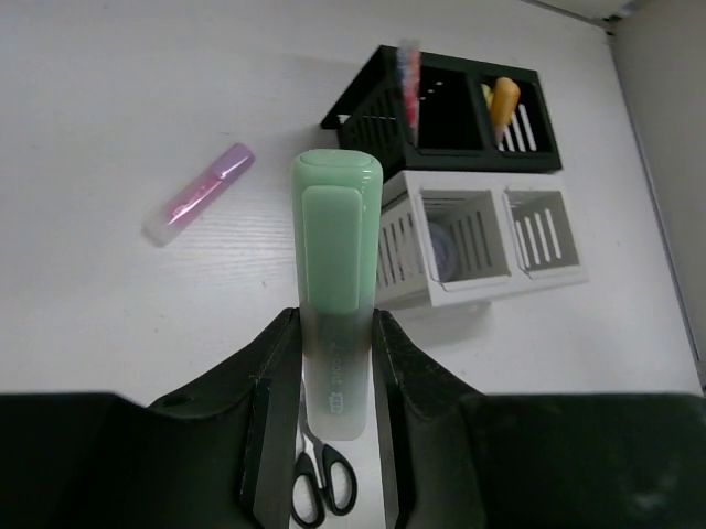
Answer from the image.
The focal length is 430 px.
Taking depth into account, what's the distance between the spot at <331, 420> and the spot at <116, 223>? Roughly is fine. 0.28 m
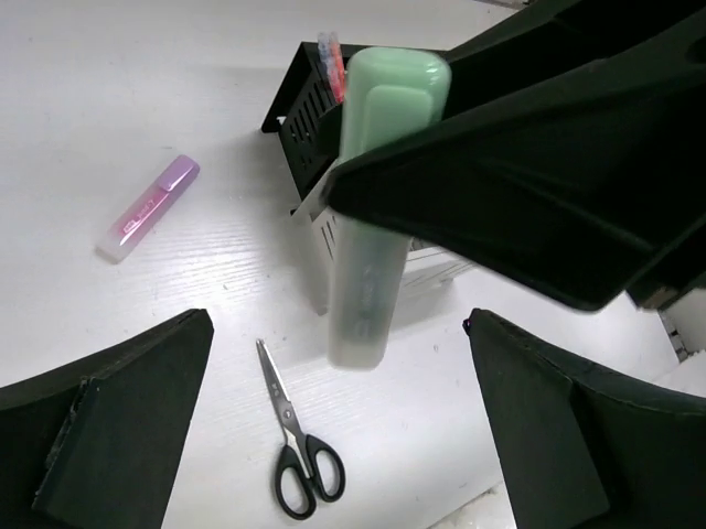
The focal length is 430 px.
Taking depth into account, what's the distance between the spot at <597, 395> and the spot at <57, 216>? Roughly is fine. 0.41 m
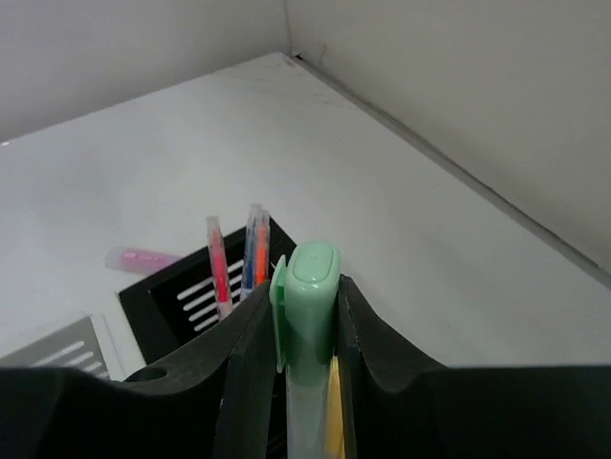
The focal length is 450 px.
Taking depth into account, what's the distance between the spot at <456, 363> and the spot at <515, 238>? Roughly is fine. 0.16 m
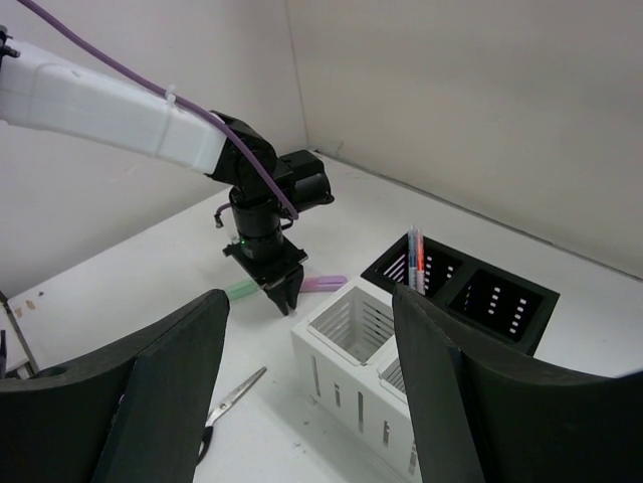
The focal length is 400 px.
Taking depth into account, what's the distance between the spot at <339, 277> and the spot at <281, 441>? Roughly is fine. 0.25 m
